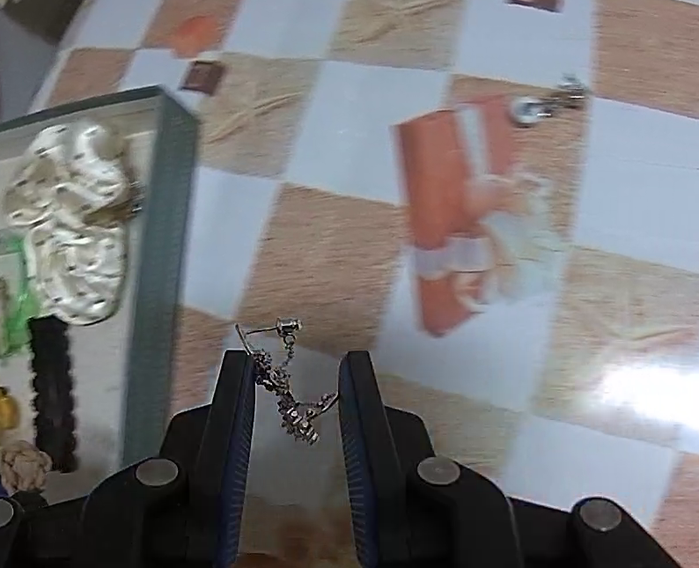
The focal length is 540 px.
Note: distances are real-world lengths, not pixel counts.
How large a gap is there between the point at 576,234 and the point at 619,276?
0.079 feet

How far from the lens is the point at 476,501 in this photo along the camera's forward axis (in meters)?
0.077

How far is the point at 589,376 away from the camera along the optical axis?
7.39 inches

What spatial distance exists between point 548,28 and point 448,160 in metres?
0.083

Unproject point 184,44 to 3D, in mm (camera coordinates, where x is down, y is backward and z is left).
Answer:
(-136, -277, 93)

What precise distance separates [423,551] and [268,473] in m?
0.153

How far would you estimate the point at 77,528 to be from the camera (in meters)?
0.064

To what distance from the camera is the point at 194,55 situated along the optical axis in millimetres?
273

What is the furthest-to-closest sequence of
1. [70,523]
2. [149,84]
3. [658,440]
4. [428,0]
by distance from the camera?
[149,84] > [428,0] > [658,440] > [70,523]

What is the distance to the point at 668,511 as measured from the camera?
167 millimetres

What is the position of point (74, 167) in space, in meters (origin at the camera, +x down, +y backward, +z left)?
(-0.050, -0.215, 0.122)

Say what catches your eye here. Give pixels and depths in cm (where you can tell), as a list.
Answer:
- small silver dangling earring [298,407]
- tray [165,250]: 23.2 cm
- small silver charm [551,101]: 21.1 cm

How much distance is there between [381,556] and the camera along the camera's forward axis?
0.072 m

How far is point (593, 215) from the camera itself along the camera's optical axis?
0.652ft

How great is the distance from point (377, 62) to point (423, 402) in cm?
15.4

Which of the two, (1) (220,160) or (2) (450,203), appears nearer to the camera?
(2) (450,203)

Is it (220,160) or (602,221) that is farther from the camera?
(220,160)

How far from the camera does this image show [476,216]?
21.3 cm
